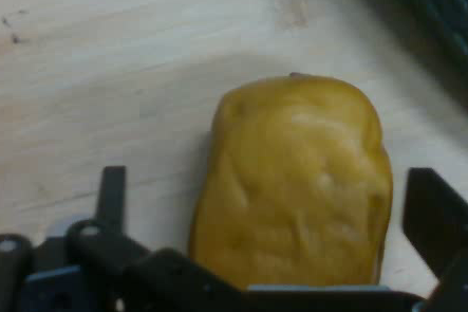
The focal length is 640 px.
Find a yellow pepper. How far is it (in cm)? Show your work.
Pixel: (294, 209)
Opposite edges: (209, 171), (391, 199)
Apparent size = sqrt((391 - 209)**2 + (199 - 171)**2) = 184 px
True size ~ 5.0 cm
Distance = focal length * true size / apparent size = 640 * 5.0 / 184 = 17.4 cm
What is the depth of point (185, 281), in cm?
10.7
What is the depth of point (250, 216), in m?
0.17
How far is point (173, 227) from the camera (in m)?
0.22
